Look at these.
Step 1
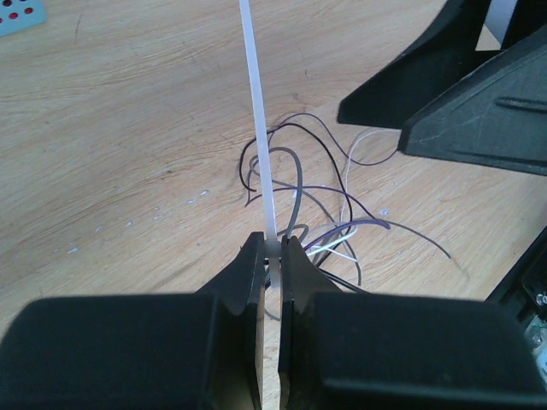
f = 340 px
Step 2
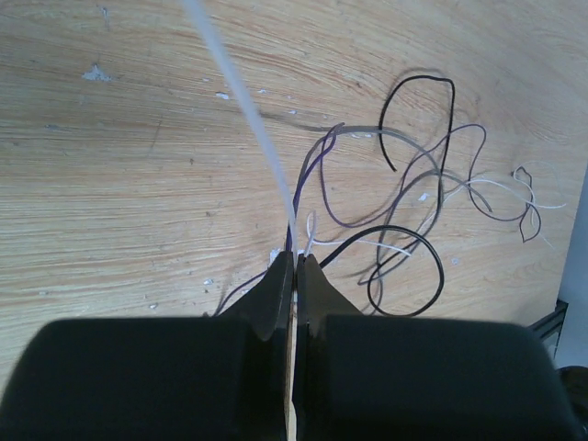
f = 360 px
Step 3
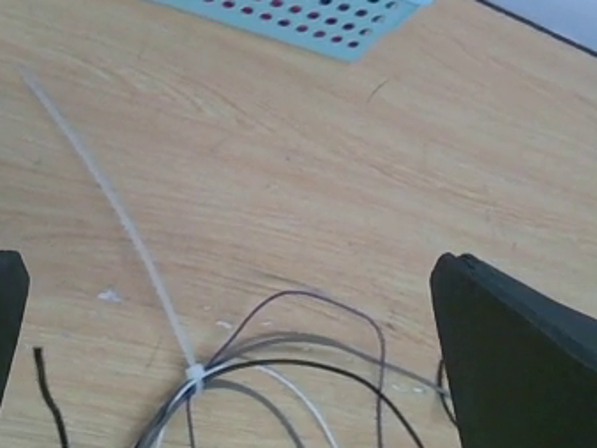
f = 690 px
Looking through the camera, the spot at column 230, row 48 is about 48.1cm away.
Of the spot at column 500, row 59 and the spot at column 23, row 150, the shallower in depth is the spot at column 23, row 150.
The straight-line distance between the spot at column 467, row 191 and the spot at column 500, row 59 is 17.8cm.
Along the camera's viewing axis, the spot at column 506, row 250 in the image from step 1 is 45.9cm out.
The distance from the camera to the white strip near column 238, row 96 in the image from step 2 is 21.7cm.
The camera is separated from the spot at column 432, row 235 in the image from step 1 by 42.8cm.
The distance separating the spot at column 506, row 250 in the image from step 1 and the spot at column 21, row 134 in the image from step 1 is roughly 59.5cm.
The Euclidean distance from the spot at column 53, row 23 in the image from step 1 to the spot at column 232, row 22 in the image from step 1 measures 20.3cm.
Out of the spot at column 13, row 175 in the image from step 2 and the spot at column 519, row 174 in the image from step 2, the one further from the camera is the spot at column 519, row 174 in the image from step 2.
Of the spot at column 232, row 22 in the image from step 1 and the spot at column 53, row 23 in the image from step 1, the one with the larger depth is the spot at column 232, row 22 in the image from step 1.
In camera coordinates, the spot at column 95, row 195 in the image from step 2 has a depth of 18.1cm.
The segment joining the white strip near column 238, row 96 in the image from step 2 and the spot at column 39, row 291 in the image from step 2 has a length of 14.9cm.
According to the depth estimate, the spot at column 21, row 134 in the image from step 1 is 31.5cm from the camera.
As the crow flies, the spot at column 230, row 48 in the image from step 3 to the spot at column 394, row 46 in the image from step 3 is 16.3cm.
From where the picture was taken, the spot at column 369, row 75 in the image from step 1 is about 48.0cm away.
